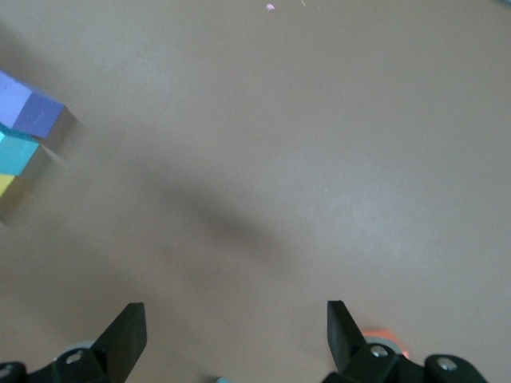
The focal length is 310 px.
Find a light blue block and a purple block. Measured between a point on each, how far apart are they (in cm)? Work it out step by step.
Light blue block: at (18, 147), depth ≈ 44.4 cm
Purple block: at (30, 112), depth ≈ 42.5 cm
Difference across the image ≈ 5.6 cm
Depth difference = 44.4 - 42.5 = 1.9 cm
Straight-line distance = √(difference across the image² + depth difference²) = √(5.6² + 1.9²) = 5.9 cm
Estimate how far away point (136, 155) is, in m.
0.449
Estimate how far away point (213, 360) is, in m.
0.424
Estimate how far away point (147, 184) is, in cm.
44.5
